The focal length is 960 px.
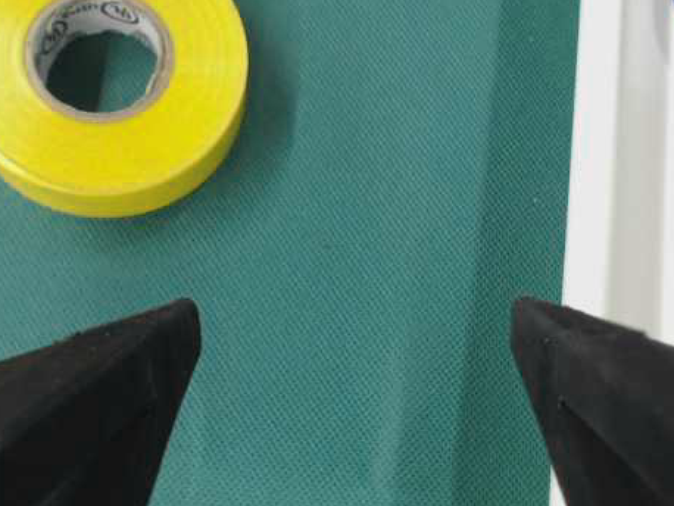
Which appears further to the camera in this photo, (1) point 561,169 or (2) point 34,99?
(1) point 561,169

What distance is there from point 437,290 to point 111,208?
0.086m

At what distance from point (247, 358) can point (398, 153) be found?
0.070 meters

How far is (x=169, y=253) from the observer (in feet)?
0.813

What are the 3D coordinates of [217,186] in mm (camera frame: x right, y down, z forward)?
(-32, -18, 254)

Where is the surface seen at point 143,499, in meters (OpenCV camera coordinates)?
(-0.027, 0.034, 0.131)

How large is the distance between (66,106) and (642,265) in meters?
0.156

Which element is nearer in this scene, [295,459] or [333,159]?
[295,459]

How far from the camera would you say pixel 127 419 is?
124 millimetres

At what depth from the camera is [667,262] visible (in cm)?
26.1

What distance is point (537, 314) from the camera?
141mm

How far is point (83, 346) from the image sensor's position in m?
0.123

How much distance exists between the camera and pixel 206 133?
0.784 ft

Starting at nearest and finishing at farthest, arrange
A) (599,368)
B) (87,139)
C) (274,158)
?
(599,368) < (87,139) < (274,158)

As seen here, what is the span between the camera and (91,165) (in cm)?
23.3

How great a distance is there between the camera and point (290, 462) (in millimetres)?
236

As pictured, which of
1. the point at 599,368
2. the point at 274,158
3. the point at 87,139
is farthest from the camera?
the point at 274,158

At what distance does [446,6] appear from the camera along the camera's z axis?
27.7 centimetres

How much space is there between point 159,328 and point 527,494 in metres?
0.138

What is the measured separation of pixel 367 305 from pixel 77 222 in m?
0.078

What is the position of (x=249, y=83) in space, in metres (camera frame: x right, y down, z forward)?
(-0.024, -0.046, 0.264)

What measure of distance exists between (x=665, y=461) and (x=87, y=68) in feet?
0.670

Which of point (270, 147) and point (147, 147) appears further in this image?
point (270, 147)
